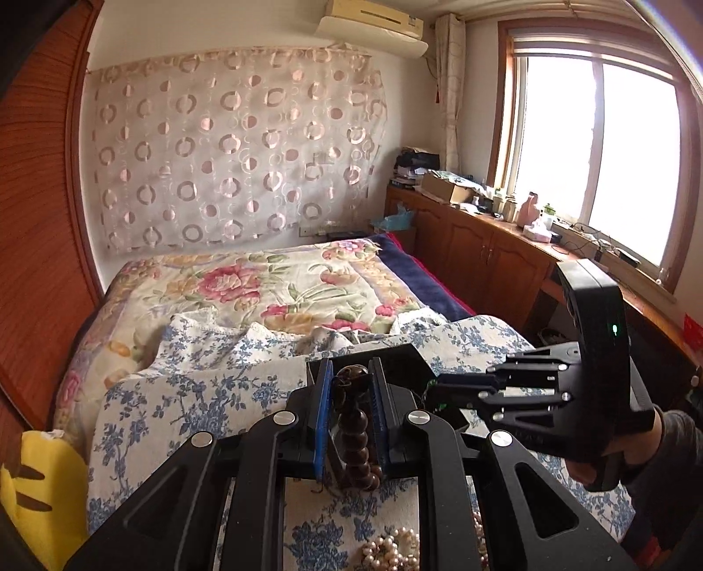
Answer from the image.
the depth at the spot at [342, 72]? Roughly 1.49 m.
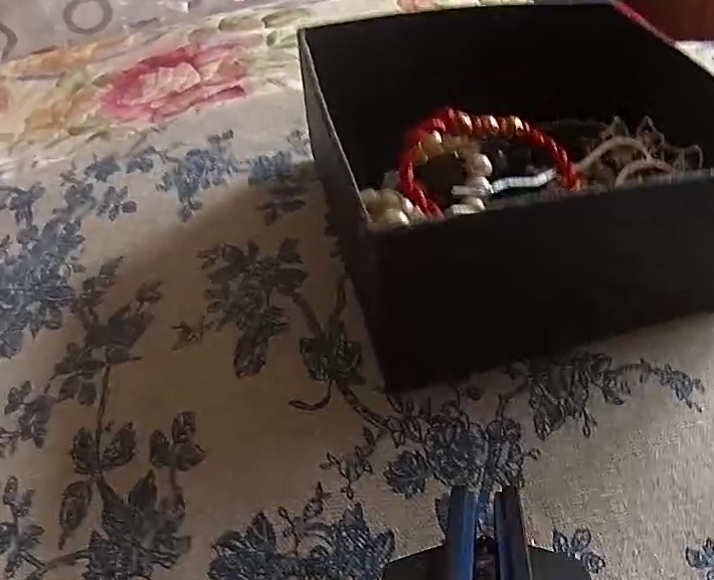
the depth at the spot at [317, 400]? Roughly 0.17 m.
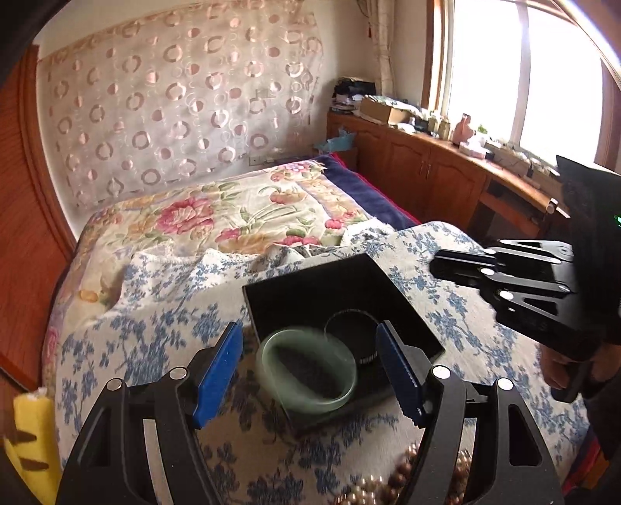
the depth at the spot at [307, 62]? Roughly 1.45 m.
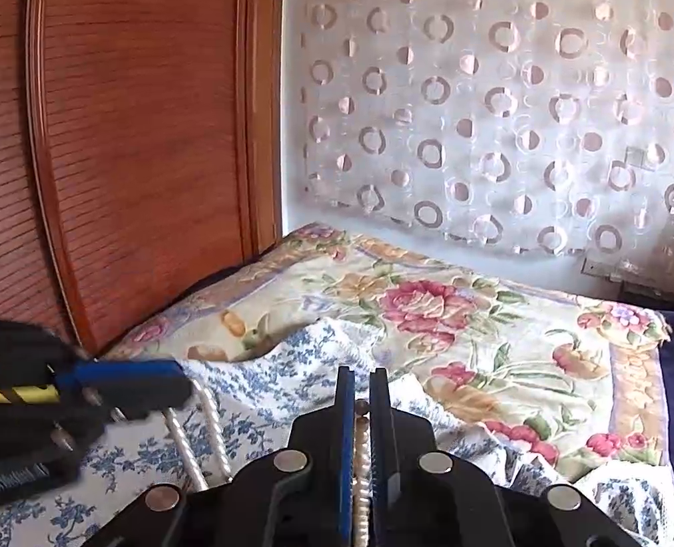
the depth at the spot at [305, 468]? Roughly 0.08 m.
